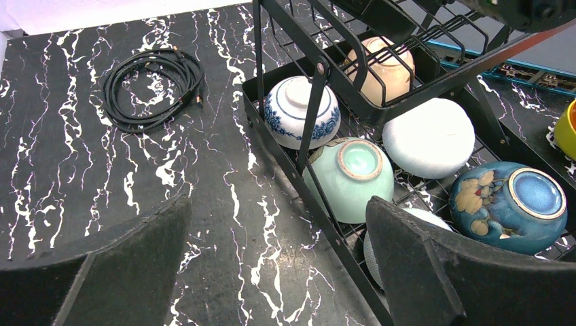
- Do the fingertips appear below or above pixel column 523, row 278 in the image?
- Above
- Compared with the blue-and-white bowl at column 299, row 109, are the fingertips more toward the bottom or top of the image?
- Bottom
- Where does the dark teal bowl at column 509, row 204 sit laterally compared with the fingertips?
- 25 cm right
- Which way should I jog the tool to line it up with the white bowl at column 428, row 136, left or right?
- Right
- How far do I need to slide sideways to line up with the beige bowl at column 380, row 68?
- 14 cm right
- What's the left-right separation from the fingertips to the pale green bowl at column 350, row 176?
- 8 cm right
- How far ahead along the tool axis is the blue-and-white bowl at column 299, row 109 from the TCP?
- Approx. 22 cm
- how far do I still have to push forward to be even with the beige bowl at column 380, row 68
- Approx. 28 cm
